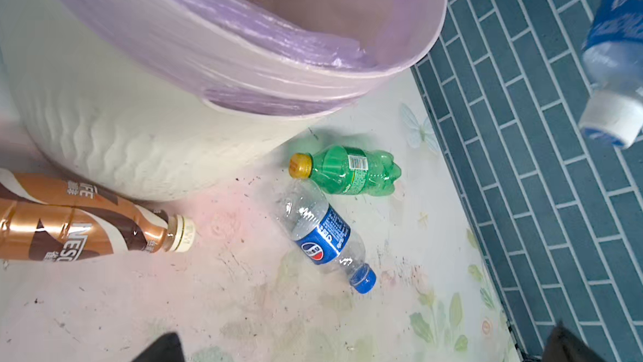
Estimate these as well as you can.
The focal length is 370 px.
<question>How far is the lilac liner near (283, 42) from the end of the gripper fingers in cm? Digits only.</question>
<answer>9.9</answer>
